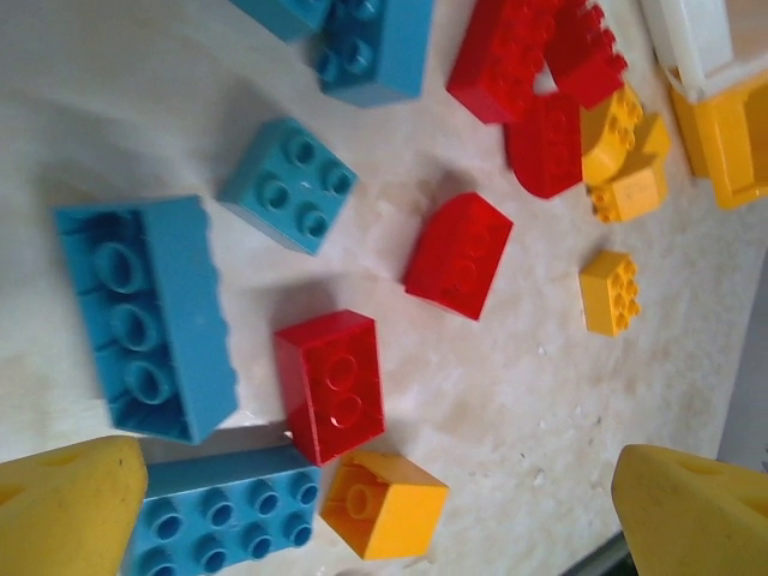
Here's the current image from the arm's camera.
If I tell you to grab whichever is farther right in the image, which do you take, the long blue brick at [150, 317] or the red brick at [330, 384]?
The red brick.
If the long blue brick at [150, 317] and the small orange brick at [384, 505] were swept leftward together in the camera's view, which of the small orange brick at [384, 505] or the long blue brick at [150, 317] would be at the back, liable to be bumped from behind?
The small orange brick.
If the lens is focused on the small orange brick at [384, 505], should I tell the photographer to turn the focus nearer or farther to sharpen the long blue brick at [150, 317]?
Nearer.
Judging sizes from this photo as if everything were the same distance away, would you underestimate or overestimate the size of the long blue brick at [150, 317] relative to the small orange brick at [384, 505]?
Overestimate.
